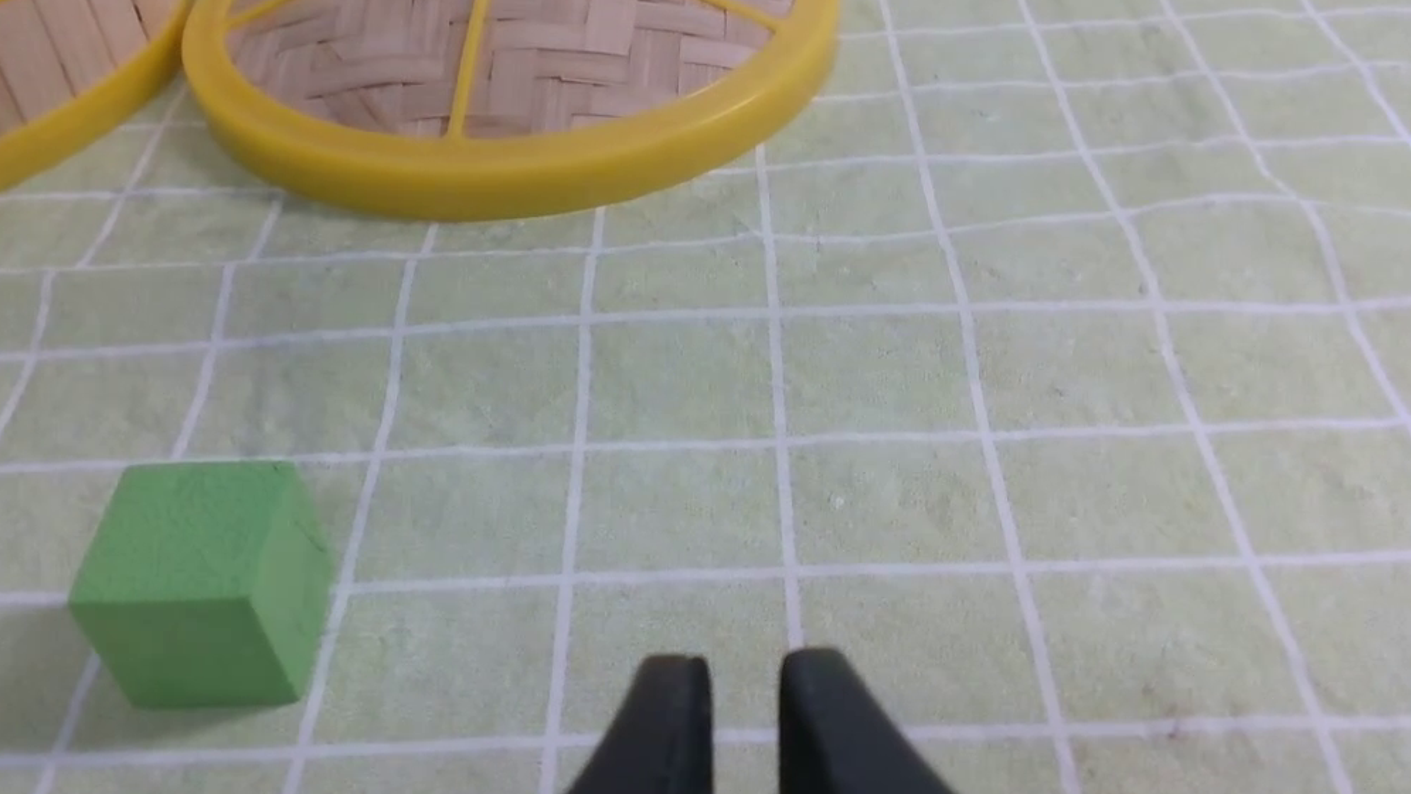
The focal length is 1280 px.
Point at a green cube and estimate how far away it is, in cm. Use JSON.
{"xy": [199, 596], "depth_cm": 21.2}
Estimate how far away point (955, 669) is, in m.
0.232
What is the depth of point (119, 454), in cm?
28.5
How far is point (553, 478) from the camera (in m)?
0.271
